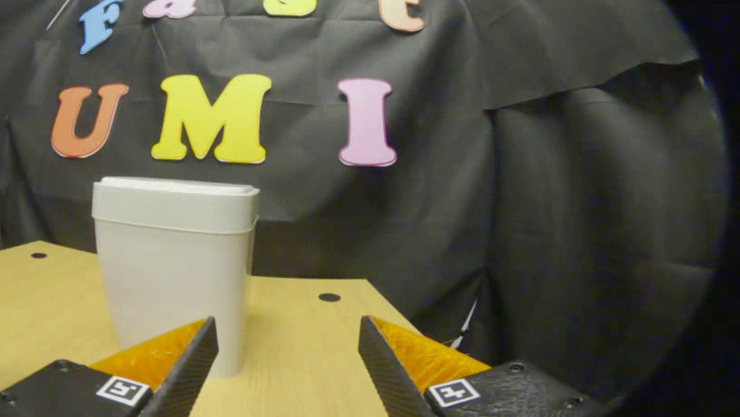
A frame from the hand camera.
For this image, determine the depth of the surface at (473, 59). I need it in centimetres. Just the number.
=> 84.5
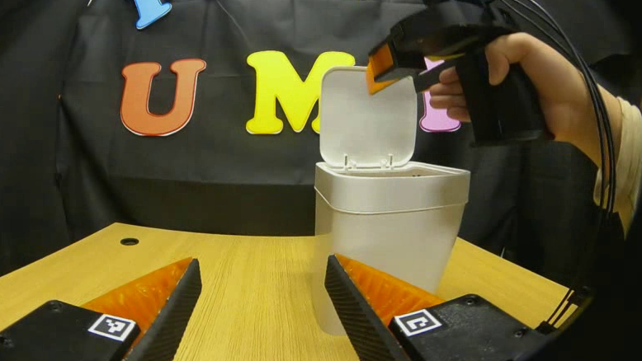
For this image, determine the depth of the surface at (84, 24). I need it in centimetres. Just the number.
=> 49.6
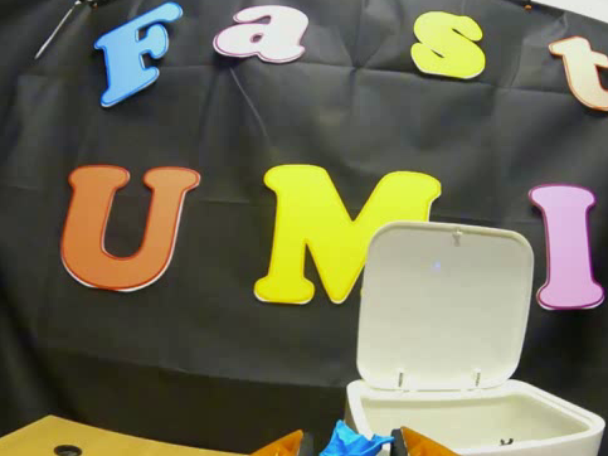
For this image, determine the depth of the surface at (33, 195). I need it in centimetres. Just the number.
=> 72.9
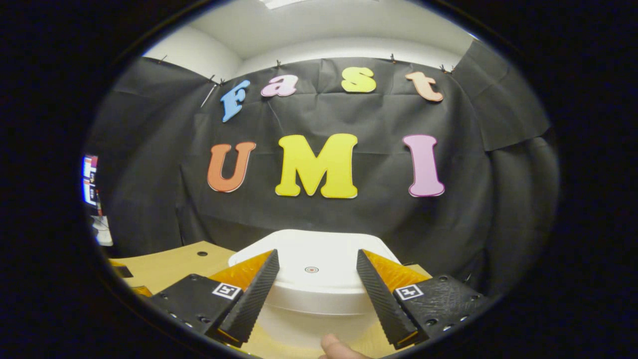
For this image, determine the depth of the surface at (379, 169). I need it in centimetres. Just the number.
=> 60.2
